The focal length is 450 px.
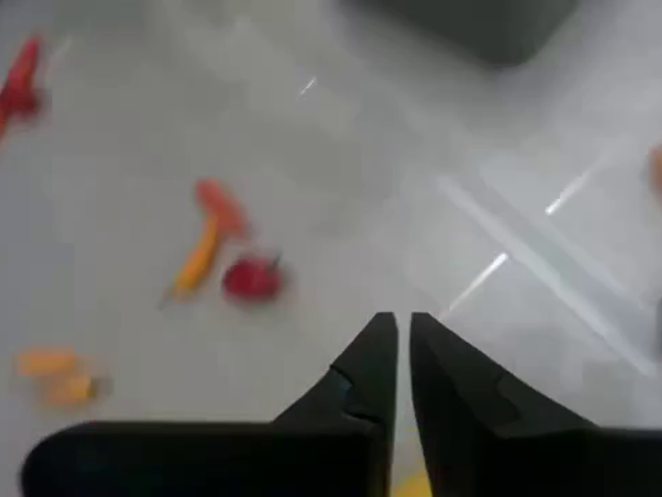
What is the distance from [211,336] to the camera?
0.30m

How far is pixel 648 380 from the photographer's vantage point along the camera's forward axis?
202 mm

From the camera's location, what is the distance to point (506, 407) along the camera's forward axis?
0.06 metres

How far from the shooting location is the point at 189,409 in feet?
0.97

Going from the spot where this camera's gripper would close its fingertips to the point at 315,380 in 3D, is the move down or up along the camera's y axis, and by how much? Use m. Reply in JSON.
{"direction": "down", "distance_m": 0.059}

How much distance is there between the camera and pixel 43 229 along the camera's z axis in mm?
388

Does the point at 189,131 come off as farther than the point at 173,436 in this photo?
Yes

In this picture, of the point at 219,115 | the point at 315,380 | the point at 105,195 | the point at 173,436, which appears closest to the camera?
the point at 173,436

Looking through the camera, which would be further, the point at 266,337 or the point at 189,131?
the point at 189,131

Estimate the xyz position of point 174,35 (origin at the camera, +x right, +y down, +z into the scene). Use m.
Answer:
(-0.129, -0.176, 0.380)

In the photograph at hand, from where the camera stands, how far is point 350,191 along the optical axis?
28.5 cm

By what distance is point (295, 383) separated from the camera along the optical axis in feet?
0.89

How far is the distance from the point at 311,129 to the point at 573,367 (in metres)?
0.21

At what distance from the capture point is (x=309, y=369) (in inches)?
10.61

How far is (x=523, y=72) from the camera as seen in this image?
258 millimetres

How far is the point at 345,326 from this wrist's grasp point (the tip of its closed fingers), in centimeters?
16.1

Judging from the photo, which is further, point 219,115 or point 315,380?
point 219,115

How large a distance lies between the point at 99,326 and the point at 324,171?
0.664ft

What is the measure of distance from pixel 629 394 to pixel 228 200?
0.26 m

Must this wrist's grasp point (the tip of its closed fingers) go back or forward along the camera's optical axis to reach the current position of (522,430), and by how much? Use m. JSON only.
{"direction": "back", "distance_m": 0.054}

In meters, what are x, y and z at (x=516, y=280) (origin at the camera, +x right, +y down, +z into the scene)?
(0.100, 0.018, 0.235)

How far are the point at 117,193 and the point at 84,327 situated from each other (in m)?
0.10

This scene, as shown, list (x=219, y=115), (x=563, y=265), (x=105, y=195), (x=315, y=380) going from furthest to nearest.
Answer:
(x=105, y=195)
(x=219, y=115)
(x=315, y=380)
(x=563, y=265)

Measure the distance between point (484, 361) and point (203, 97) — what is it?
1.085 feet

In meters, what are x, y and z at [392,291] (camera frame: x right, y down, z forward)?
(0.036, 0.025, 0.260)

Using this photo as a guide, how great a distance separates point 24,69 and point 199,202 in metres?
0.26

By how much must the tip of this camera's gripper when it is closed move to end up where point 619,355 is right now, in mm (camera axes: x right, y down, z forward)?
(124, 33, 101)
